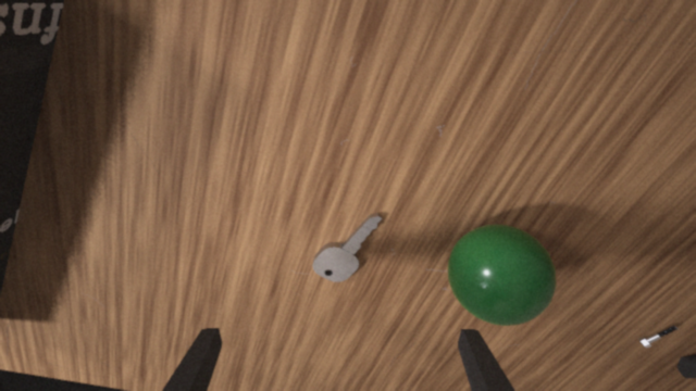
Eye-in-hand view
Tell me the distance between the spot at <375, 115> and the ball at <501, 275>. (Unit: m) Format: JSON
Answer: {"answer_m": 0.072}
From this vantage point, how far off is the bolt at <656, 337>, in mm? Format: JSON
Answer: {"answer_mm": 183}
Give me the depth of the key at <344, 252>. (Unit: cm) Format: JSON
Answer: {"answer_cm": 14.8}
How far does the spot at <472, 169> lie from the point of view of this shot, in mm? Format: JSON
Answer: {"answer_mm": 132}
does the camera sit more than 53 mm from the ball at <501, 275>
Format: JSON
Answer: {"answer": true}
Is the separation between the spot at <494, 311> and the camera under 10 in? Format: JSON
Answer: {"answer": true}
